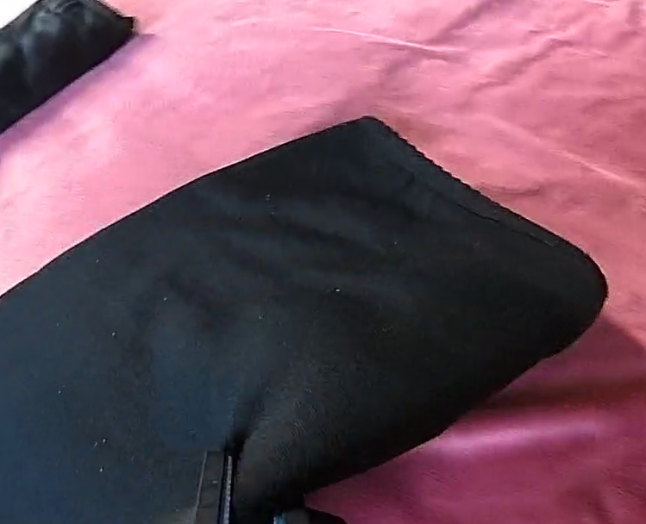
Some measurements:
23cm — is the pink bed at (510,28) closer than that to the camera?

Nope

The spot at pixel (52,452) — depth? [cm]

14.3cm

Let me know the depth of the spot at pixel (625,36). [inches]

11.1in

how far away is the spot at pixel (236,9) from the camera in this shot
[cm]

32.8cm

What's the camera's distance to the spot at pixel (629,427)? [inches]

5.9in

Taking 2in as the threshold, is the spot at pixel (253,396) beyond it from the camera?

Yep

